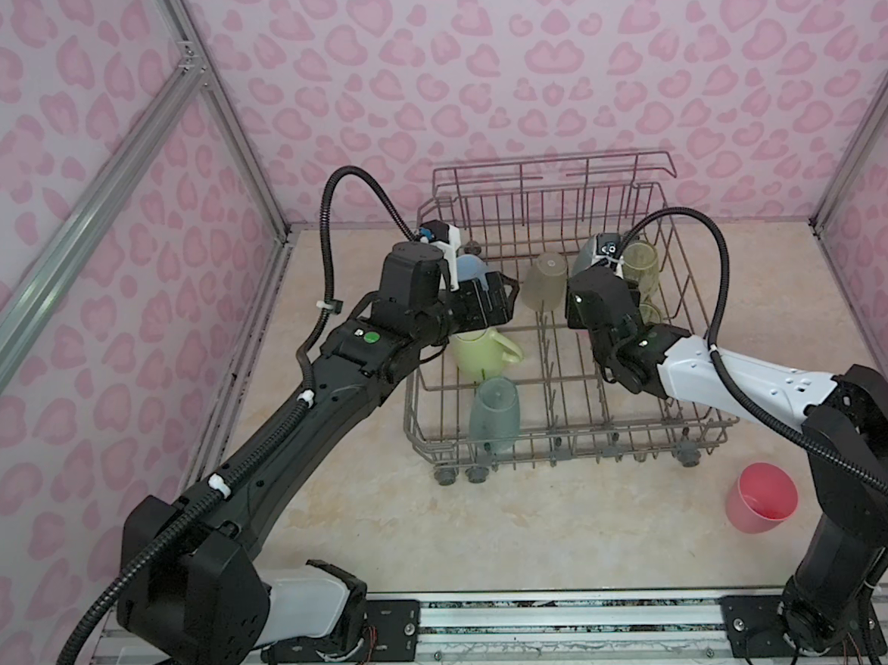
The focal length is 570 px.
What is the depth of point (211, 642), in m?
0.401
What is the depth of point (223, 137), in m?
1.045
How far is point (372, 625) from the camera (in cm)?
74.7
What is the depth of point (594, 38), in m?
0.954
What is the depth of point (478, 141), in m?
1.105
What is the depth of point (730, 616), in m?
0.752
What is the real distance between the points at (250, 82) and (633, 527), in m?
0.974
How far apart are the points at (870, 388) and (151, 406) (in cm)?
94.5
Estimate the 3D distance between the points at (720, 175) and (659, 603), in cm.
79.9
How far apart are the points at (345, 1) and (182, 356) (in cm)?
63.6
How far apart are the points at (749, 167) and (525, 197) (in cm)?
47.6
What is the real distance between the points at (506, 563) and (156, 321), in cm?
64.1
